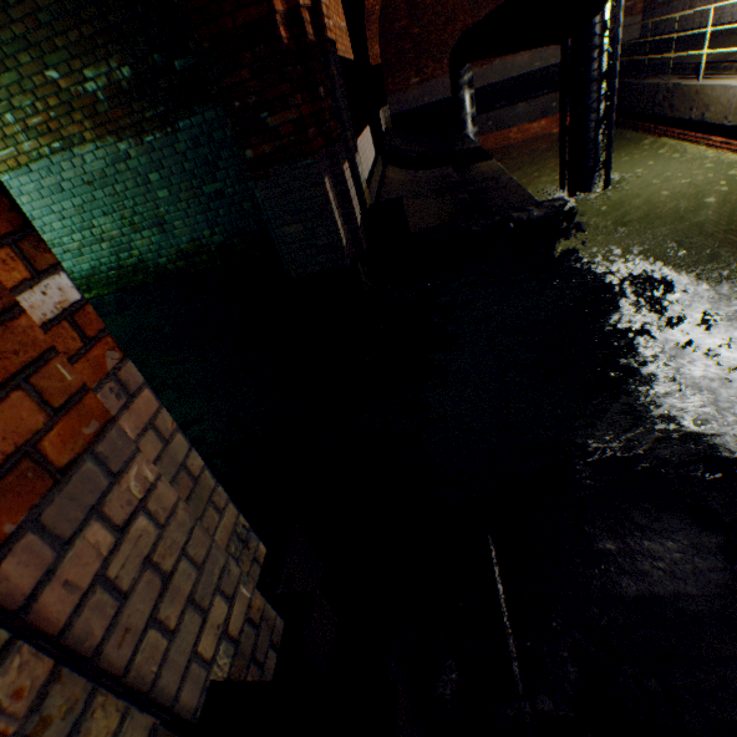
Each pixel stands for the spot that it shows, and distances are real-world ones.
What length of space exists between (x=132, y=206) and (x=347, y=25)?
18.2 ft

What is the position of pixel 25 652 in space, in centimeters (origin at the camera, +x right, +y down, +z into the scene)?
(-48, 40, 55)

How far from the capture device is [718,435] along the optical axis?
210 cm

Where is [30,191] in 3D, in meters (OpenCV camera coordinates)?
(-4.07, -2.13, 4.69)

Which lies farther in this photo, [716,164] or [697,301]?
[697,301]

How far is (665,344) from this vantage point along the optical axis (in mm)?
9677

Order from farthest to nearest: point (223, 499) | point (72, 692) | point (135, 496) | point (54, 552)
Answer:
point (223, 499) → point (135, 496) → point (54, 552) → point (72, 692)

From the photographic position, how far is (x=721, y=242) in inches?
357

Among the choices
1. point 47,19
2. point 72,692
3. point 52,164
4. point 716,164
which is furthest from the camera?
point 716,164

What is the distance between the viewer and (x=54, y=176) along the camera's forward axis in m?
4.57

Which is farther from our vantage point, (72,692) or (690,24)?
(690,24)

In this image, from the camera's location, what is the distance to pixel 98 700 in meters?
0.64

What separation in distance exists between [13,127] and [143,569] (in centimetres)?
571

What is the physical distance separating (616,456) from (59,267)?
2.49 metres

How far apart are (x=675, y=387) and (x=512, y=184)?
592 centimetres

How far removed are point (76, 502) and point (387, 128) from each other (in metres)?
13.7

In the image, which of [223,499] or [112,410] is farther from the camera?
[223,499]

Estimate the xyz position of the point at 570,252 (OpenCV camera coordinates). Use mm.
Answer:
(1993, -1152, 3986)

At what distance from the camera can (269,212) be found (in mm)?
3984

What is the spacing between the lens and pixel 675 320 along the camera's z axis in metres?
10.0

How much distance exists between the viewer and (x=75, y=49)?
3.78m

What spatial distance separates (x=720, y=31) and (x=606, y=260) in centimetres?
620

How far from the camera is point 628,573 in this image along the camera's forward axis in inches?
63.4
